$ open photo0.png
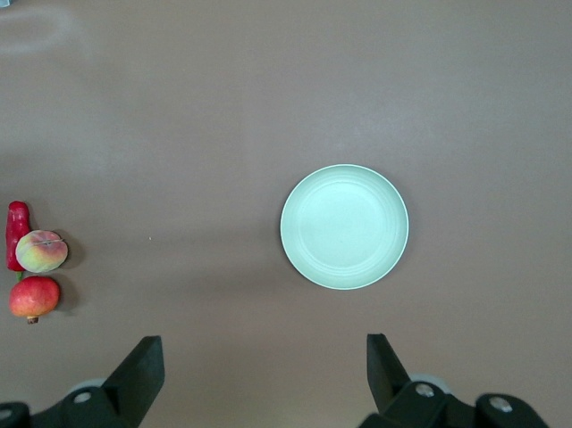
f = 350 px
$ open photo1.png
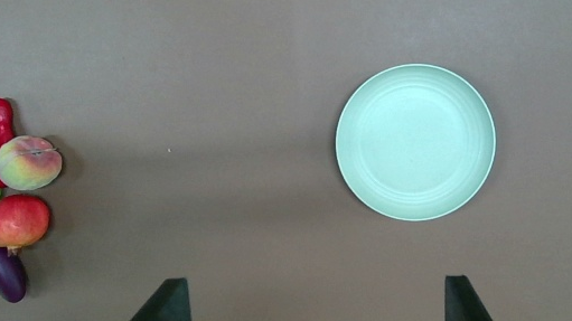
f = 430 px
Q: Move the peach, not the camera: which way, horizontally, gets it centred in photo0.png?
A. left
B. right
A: B.
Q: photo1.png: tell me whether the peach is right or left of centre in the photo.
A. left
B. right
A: A.
